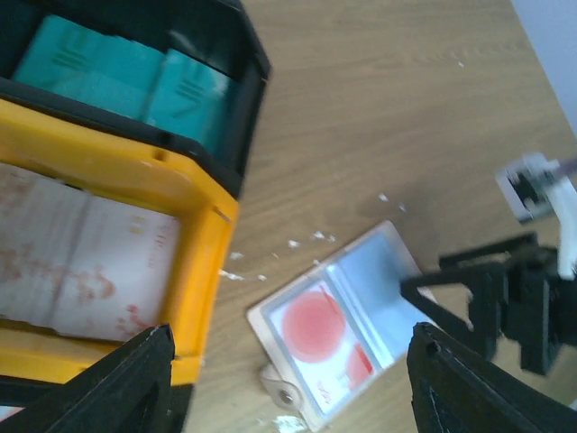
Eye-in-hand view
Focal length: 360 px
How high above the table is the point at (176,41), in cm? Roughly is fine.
3 cm
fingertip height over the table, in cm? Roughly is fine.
18 cm
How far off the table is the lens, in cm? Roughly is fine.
27 cm
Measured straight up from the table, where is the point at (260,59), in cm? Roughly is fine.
5 cm
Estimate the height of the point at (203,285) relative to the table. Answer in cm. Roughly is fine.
4 cm
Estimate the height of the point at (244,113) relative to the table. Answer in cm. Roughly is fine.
4 cm
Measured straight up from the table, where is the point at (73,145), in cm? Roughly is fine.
7 cm
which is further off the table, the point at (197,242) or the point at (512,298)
The point at (512,298)
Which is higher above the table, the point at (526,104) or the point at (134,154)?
The point at (134,154)
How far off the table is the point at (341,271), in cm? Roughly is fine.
0 cm
